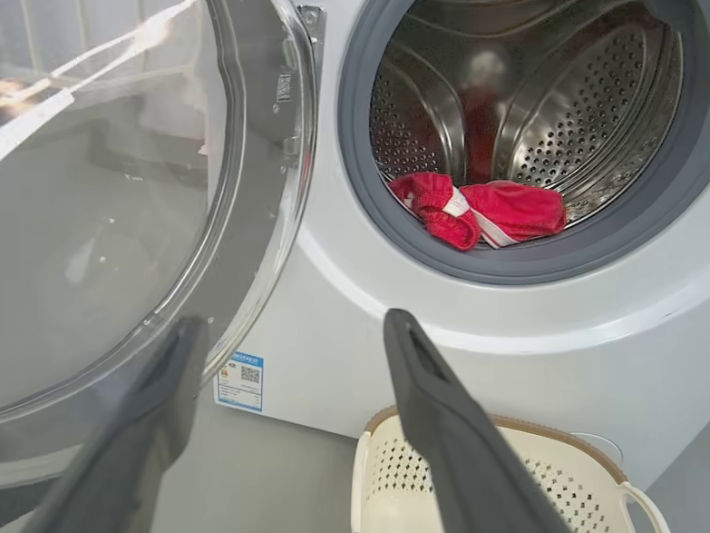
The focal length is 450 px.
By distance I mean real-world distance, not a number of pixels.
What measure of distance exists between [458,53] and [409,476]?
22.54 inches

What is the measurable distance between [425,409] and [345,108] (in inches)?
13.84

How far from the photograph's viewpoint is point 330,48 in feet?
1.216

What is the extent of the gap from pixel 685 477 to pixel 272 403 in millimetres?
593

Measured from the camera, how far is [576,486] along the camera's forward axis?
527 millimetres

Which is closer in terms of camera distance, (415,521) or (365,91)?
(365,91)

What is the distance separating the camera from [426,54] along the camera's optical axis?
645mm

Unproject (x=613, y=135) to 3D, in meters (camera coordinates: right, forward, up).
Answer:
(0.368, 0.661, 0.187)

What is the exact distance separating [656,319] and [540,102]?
35.0 cm

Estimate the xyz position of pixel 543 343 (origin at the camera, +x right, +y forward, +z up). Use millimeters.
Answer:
(196, 492, -81)

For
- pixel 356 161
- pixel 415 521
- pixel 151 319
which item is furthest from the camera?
pixel 415 521

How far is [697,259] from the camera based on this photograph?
1.408 ft

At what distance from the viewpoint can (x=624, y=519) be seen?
471 mm

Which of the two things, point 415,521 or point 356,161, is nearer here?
point 356,161

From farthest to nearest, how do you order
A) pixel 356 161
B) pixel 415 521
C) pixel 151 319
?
pixel 415 521
pixel 356 161
pixel 151 319

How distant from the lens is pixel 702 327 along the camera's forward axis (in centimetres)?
44.6

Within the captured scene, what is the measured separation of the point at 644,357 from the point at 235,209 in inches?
16.89

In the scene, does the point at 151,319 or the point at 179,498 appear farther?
the point at 179,498

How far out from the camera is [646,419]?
0.518 m

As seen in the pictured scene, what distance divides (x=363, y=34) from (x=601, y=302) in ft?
1.131

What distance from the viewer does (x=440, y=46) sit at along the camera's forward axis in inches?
25.03

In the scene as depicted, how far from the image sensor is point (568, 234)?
475 millimetres

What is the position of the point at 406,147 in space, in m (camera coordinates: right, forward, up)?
(0.080, 0.707, 0.187)
